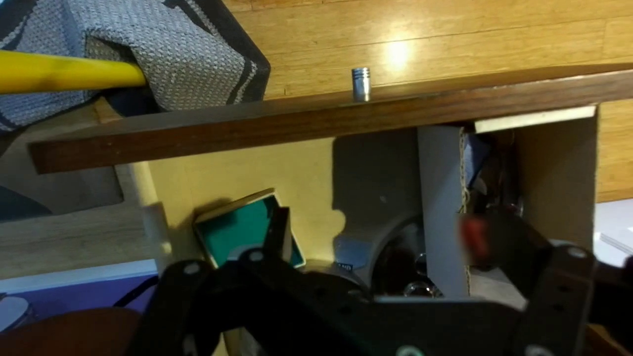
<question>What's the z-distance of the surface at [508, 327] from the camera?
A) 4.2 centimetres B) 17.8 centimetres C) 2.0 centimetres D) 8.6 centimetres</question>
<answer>D</answer>
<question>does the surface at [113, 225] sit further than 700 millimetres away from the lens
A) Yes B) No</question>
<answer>A</answer>
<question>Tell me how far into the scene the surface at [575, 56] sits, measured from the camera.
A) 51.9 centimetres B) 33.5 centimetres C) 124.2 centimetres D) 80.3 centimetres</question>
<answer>C</answer>
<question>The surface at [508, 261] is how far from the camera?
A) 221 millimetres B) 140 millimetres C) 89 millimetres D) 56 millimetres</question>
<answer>B</answer>
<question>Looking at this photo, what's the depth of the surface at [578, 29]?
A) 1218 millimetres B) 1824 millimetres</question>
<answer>A</answer>
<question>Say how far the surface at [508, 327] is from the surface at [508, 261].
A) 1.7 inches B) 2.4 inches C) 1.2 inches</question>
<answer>B</answer>
